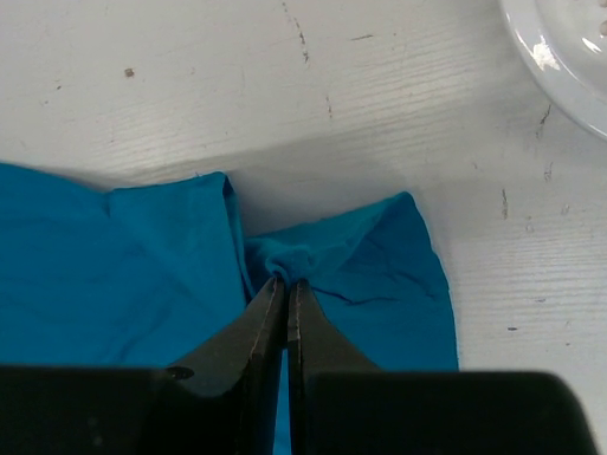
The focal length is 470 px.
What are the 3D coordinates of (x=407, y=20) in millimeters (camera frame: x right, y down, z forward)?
(52, -102, 230)

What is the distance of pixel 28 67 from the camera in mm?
305

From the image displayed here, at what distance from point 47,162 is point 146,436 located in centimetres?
33.6

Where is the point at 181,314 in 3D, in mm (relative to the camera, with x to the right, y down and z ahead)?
(-82, 59, 313)

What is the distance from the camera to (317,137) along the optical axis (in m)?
0.257

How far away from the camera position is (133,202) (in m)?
0.297

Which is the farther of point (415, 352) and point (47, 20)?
point (47, 20)

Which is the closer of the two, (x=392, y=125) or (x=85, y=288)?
(x=392, y=125)

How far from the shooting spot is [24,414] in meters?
0.032

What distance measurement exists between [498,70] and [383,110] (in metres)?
0.058

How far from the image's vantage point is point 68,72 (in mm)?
297

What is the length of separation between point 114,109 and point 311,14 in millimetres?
138

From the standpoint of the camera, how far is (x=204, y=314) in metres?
0.308

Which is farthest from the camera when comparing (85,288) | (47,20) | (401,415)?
(85,288)

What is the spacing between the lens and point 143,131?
29.0 cm

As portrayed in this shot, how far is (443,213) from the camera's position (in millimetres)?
245

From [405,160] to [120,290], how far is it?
212mm
